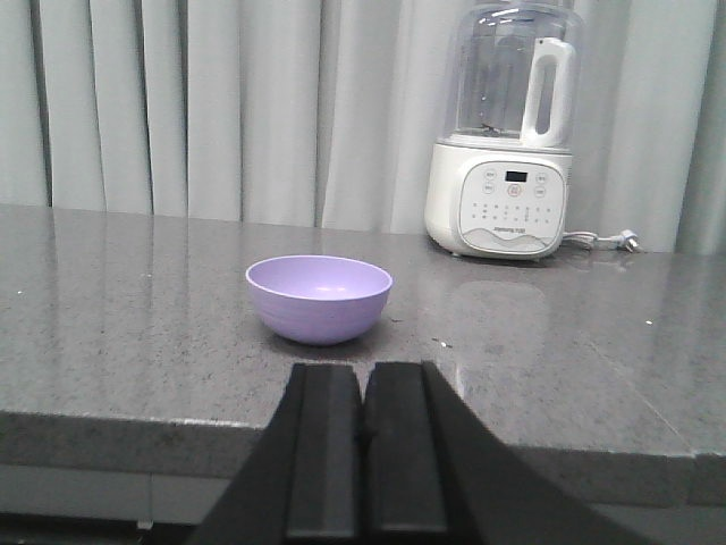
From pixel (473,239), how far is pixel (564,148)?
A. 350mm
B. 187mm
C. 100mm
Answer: B. 187mm
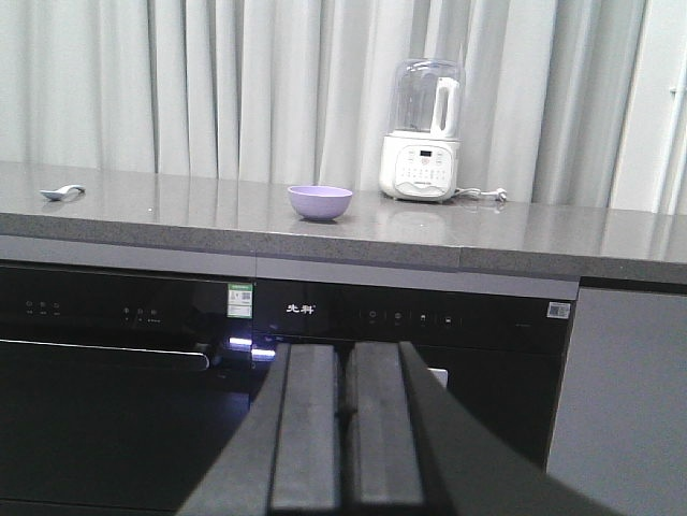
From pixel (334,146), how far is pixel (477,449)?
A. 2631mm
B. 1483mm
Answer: B. 1483mm
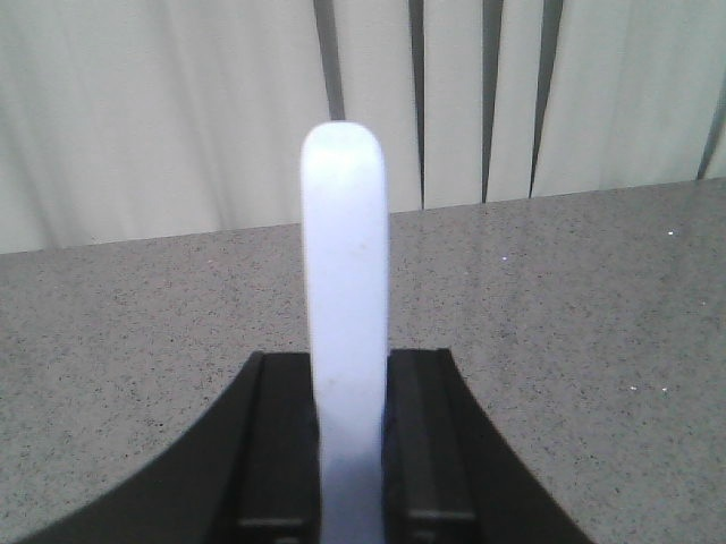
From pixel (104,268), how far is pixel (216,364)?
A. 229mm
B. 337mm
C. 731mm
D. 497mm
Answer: A. 229mm
